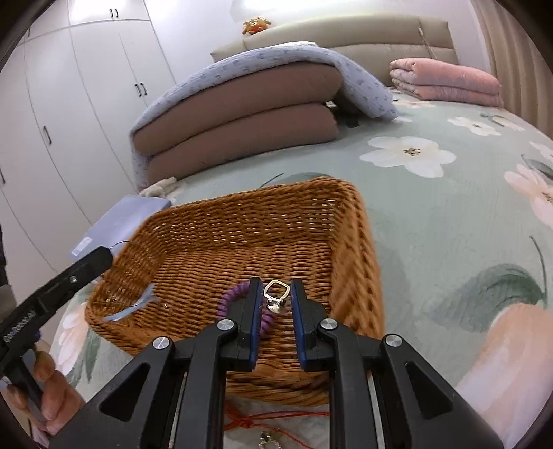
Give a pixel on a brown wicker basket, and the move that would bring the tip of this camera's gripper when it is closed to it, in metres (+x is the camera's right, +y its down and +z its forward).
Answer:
(276, 193), offset (0.000, -0.074, 0.085)

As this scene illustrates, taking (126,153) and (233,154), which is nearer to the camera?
(233,154)

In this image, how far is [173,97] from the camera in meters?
0.44

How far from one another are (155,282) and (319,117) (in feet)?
1.54

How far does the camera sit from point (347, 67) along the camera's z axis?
373 mm

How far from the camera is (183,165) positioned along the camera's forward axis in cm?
54.8

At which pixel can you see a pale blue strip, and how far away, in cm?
(138,304), 19.9 cm

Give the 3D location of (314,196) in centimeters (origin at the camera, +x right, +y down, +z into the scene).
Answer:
(3.8, -3.3, 20.4)

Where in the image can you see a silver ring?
[276, 294]

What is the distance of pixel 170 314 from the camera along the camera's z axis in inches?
7.40

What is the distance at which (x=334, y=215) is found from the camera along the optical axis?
0.635 ft

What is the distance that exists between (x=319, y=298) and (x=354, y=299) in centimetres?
5.6

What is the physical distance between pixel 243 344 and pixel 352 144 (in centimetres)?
45.2

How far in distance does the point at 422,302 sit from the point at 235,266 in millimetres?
185

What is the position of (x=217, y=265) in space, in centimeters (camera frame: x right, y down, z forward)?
(-6.4, 3.9, 22.9)

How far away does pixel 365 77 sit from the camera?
0.39 m

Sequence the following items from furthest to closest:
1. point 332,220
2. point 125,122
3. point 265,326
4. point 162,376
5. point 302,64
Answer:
1. point 125,122
2. point 302,64
3. point 332,220
4. point 265,326
5. point 162,376

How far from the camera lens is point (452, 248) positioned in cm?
15.9

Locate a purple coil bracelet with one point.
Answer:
(227, 298)

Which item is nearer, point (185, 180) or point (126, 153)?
point (185, 180)

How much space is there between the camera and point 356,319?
0.10m
